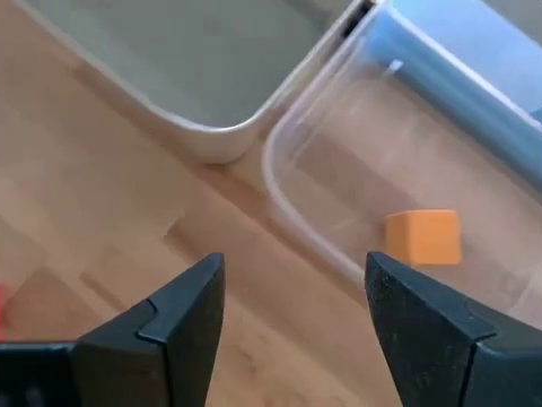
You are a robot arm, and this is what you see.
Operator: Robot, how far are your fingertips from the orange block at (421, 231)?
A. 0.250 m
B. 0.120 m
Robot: B. 0.120 m
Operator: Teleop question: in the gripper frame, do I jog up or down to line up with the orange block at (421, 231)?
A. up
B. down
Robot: B. down
